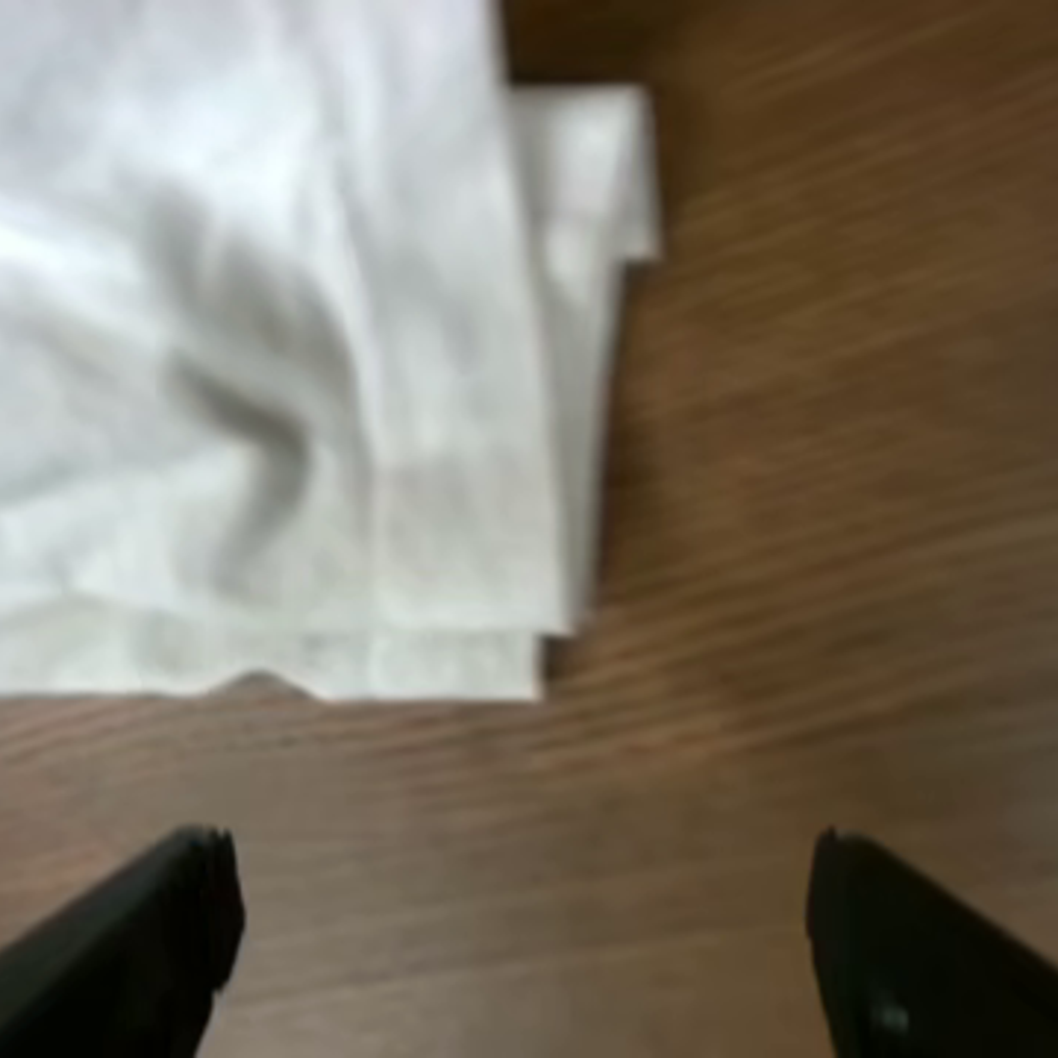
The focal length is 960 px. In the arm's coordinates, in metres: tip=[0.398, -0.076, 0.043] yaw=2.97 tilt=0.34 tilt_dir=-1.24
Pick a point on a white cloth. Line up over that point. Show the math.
White cloth: pixel (104, 289)
Going straight down, the gripper lands at: (582, 704)
Gap right in the image ≈ -0.078 m
Gap up in the image ≈ 0.065 m
Image right, in the arm's axes = (cos(yaw), sin(yaw)) = (cos(2.97), sin(2.97)) = (-0.985, 0.171)
Image up, in the arm's axes = (-sin(yaw), cos(yaw)) = (-0.171, -0.985)
Move = gap right × image right + gap up × image up = -0.078 × (-0.985, 0.171) + 0.065 × (-0.171, -0.985) = (0.066, -0.077) m
Goal = tip + move = (0.398, -0.076) + (0.066, -0.077) = (0.464, -0.153) m
Distance to move = √(0.066² + (-0.077)²) = 0.101 m
Lined up already (within 0.02 m)? 0.101 ≥ 0.02, so no
